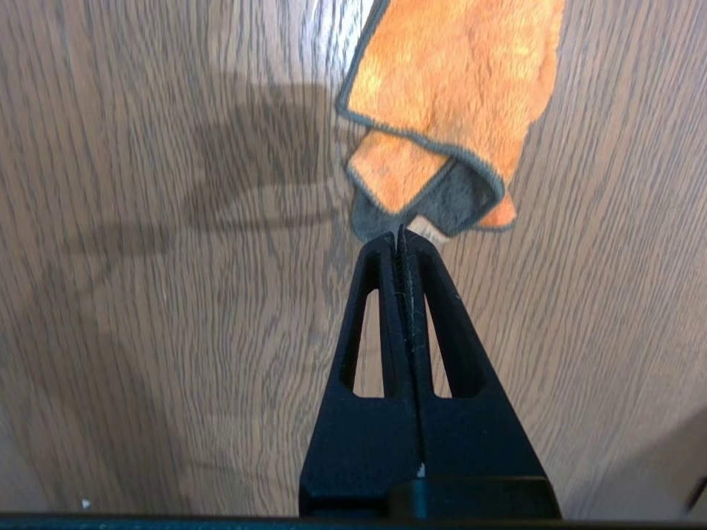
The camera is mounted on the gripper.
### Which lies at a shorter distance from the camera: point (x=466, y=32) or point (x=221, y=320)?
point (x=466, y=32)

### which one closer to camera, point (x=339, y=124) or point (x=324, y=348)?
point (x=339, y=124)

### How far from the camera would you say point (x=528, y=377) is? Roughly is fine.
approximately 37 cm

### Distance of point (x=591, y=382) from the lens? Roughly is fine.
approximately 38 cm

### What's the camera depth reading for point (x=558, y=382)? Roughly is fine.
approximately 38 cm

